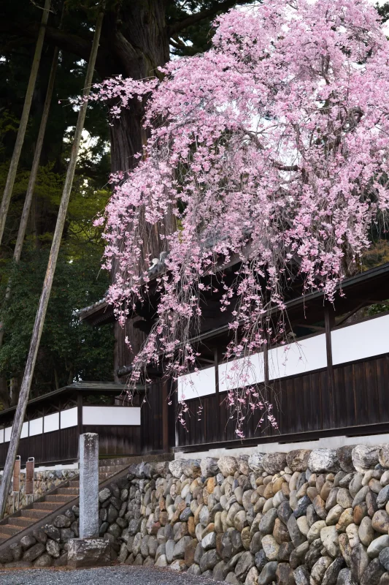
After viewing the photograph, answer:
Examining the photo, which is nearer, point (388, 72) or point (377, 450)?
point (377, 450)

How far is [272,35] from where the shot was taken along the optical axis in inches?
402

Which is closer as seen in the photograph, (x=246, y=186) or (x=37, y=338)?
(x=246, y=186)

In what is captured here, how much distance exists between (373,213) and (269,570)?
5678 millimetres

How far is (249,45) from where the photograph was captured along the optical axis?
404 inches

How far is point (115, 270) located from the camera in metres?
17.0

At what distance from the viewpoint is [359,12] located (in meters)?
9.90

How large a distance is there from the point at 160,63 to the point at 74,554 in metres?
12.1

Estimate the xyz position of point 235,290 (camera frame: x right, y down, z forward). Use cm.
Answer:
(77, -3, 1324)

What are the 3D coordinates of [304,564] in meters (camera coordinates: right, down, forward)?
(1.25, 3.09, 8.03)

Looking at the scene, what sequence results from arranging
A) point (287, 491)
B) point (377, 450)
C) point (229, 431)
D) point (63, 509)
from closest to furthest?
point (377, 450) → point (287, 491) → point (229, 431) → point (63, 509)

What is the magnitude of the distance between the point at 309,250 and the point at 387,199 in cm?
122

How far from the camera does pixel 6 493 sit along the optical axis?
15516mm

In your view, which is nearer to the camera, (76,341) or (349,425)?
(349,425)

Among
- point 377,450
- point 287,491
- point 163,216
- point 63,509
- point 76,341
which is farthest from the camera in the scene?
point 76,341

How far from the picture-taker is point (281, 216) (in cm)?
1016

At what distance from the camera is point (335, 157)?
31.1 feet

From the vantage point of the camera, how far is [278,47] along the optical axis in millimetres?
9984

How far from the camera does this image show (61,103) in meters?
24.4

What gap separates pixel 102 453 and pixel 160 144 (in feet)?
26.4

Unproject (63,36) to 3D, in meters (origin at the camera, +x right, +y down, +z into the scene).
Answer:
(-3.44, -6.71, 18.56)

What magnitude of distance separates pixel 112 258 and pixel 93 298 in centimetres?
255

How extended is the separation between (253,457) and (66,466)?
8246 millimetres
